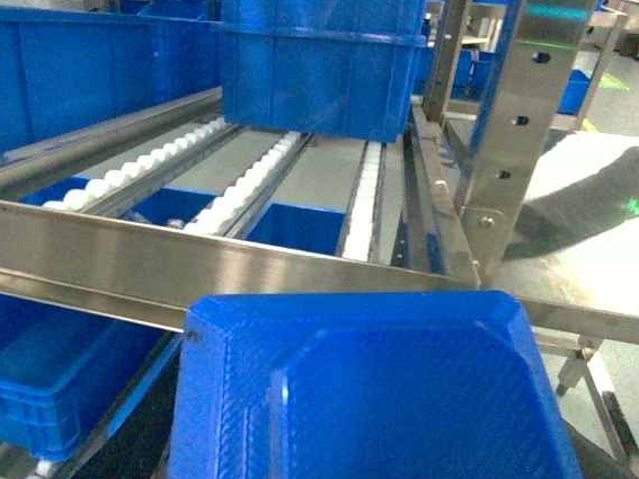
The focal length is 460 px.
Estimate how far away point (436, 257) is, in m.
0.365
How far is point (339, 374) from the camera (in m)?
0.068
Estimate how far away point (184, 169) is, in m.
0.671
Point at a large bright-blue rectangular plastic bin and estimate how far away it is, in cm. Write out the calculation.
Position in the image: (321, 59)
Endpoints: (222, 47), (419, 47)
Span in the image = 419 − 222 = 197 px
Physical span ≈ 32.2 cm
Distance from the camera = focal length × physical span ÷ span in the image = 460 × 32.2 ÷ 197 = 75.2 cm
